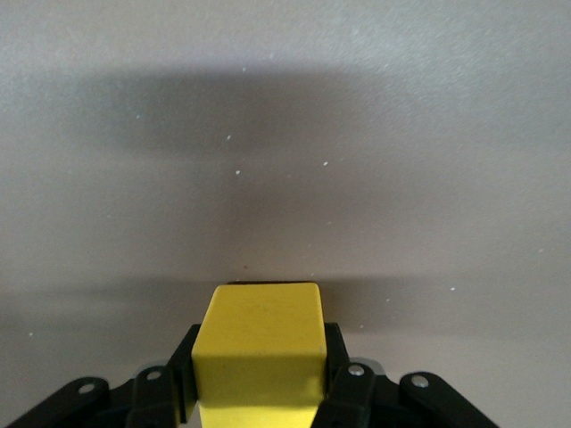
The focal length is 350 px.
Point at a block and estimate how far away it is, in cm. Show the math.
Position in the image: (260, 349)
Endpoints: (192, 355), (326, 355)
Size in pixels = 326 - 192 = 134 px
True size ≈ 4.9 cm
Depth = focal length · true size / size in pixels = 350 · 4.9 / 134 = 12.8 cm
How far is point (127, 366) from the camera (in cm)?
19.7
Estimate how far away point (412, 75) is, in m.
0.137
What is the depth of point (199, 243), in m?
0.169
